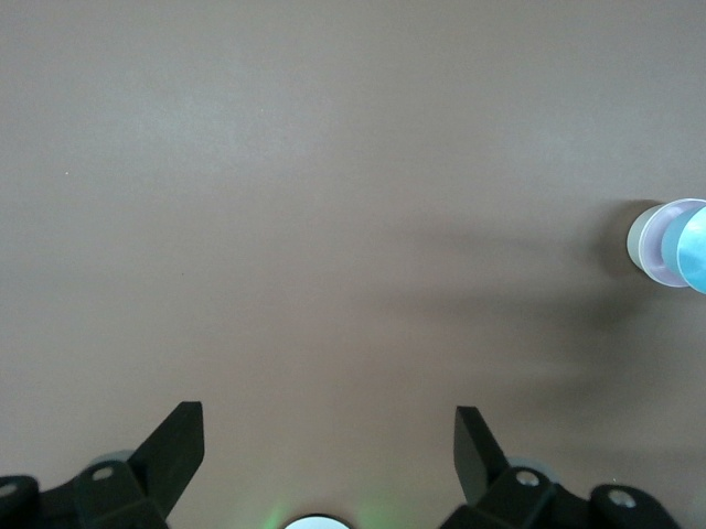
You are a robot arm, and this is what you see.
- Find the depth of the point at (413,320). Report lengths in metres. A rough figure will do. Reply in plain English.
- The z-distance from the camera to the point at (413,320) is 0.63 m.
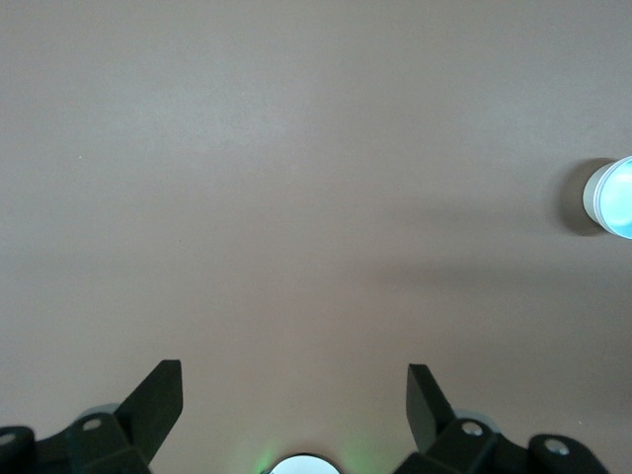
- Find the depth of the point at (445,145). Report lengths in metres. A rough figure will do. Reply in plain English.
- The z-distance from the camera to the point at (445,145) is 0.58 m.
